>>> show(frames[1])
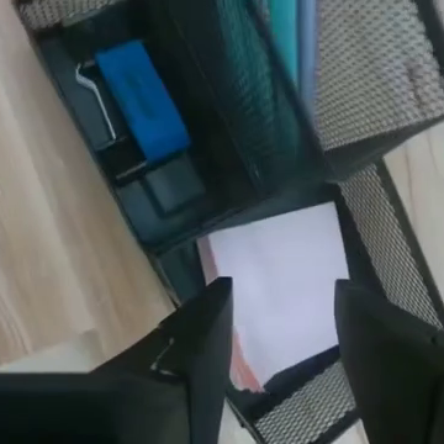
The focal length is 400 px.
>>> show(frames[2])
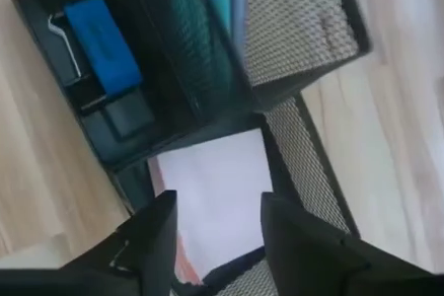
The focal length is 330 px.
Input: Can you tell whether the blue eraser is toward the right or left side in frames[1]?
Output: Left.
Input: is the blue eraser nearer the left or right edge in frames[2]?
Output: Left.
